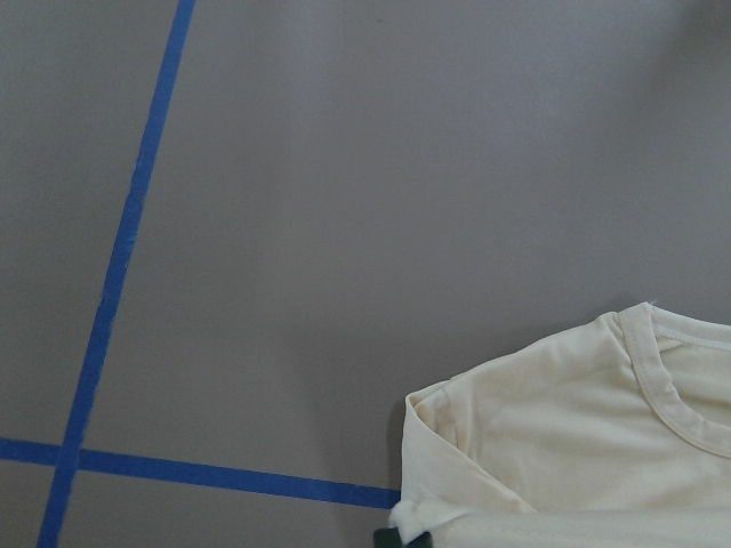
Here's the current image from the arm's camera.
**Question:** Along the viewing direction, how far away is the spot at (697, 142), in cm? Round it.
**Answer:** approximately 35 centimeters

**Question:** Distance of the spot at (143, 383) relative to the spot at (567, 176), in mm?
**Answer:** approximately 274 millimeters

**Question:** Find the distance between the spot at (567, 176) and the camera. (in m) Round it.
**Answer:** approximately 0.33 meters

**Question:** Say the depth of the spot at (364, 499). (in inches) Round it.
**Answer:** approximately 11 inches

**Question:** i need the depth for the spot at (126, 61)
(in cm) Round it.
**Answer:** approximately 31 centimeters

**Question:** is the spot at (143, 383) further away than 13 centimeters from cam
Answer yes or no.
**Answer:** yes

